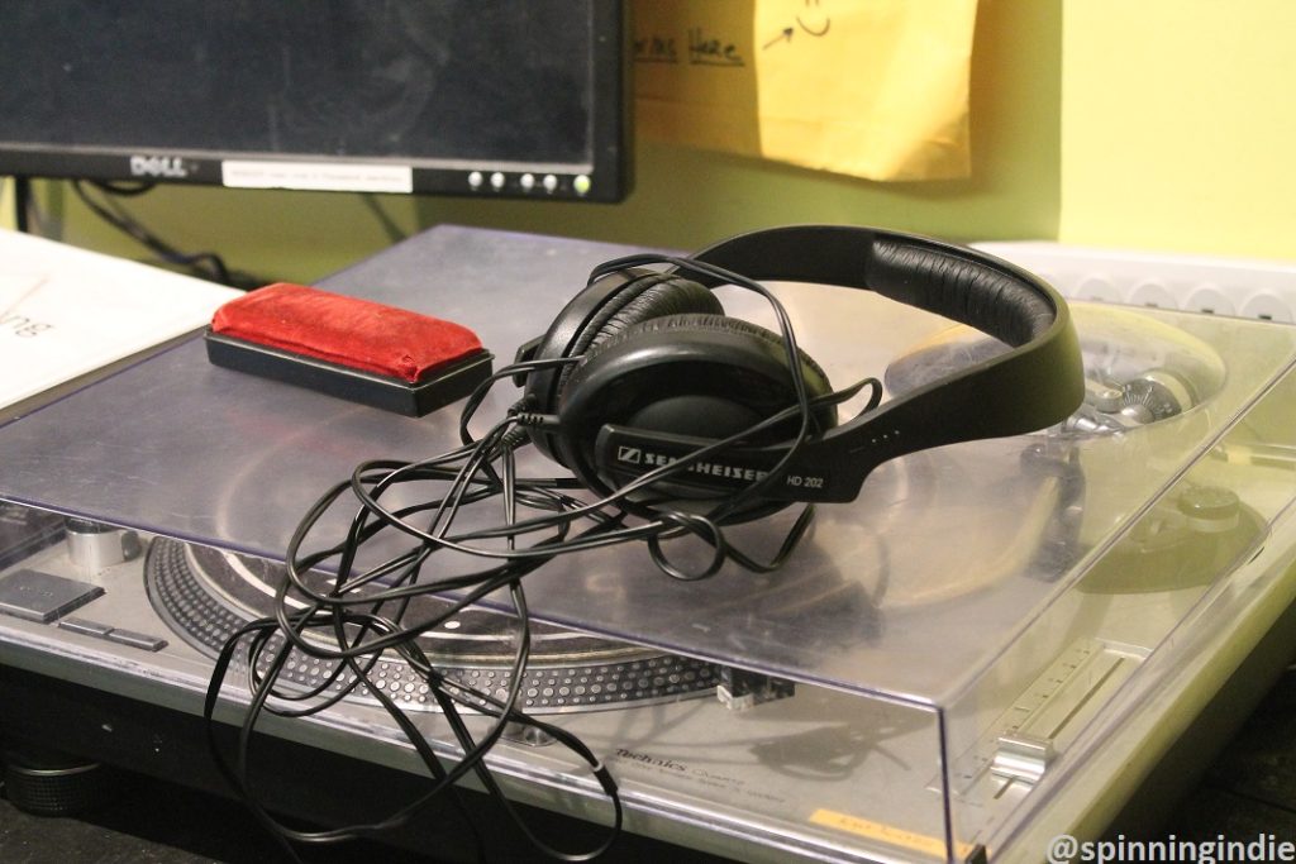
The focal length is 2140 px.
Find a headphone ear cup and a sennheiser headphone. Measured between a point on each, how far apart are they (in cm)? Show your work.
Headphone ear cup: at (682, 388), depth ≈ 68.4 cm
Sennheiser headphone: at (748, 377), depth ≈ 68.1 cm
Gap in the image plane ≈ 2.1 cm
Depth gap = 68.4 − 68.1 = 0.3 cm
Straight-line distance = √(gap in the image plane² + depth gap²) = √(2.1² + 0.3²) = 2.1 cm
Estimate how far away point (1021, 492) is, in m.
0.75
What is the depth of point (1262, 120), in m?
0.98
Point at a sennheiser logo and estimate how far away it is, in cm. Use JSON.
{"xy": [691, 468], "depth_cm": 68.8}
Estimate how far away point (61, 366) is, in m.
0.93
